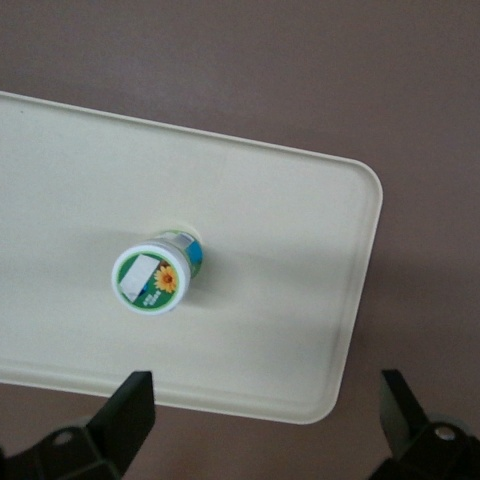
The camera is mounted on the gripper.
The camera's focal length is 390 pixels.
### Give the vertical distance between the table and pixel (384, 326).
About 0.0in.

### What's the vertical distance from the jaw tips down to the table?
About 8.7in.

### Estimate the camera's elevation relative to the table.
About 14.3in.

